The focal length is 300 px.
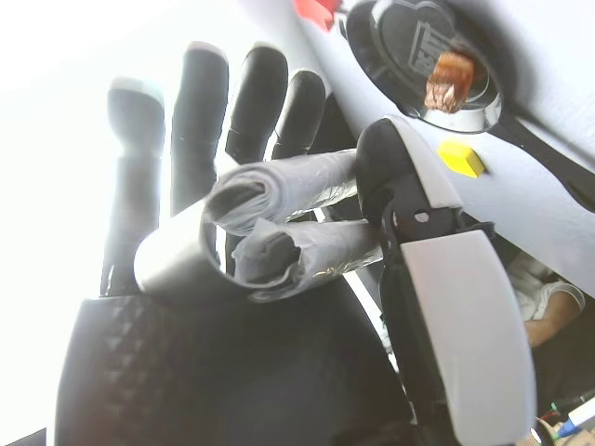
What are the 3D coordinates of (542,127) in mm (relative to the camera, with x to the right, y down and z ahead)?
(191, -88, 222)

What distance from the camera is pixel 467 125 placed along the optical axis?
27.2cm

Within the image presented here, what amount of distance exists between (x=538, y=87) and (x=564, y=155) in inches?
2.73

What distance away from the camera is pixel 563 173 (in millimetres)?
232

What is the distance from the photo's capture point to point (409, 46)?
258 mm

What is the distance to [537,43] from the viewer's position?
6.56 inches

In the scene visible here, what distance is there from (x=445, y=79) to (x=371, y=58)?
106 mm

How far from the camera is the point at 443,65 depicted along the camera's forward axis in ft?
0.723

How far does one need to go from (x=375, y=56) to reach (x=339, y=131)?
0.318 metres

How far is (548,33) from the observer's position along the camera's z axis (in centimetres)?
15.6

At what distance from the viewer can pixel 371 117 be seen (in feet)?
1.599

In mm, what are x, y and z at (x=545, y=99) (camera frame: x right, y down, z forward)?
(175, -99, 199)

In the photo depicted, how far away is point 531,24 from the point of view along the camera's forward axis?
15.9cm

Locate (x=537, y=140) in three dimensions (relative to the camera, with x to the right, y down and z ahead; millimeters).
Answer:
(196, -81, 233)

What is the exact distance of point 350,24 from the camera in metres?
0.274
